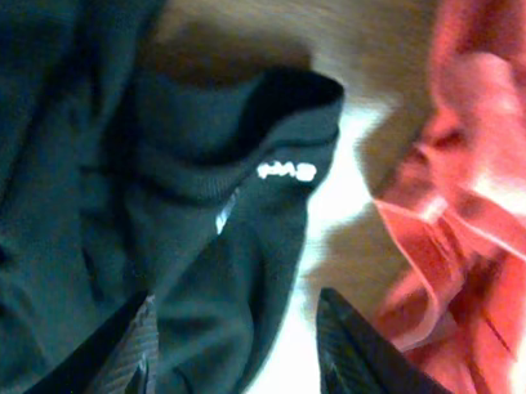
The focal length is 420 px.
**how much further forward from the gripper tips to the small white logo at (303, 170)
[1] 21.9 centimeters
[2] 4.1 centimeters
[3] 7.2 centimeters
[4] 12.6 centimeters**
[3]

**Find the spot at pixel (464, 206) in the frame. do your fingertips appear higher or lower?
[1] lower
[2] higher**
[1]

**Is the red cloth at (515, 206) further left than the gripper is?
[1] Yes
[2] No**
[2]

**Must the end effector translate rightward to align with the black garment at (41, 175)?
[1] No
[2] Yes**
[1]

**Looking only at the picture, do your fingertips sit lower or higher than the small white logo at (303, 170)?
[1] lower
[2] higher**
[1]

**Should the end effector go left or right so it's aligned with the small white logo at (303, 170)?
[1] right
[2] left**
[1]

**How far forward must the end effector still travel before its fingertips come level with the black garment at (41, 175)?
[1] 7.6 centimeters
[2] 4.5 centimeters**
[2]

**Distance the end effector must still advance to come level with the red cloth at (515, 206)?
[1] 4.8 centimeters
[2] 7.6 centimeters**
[1]

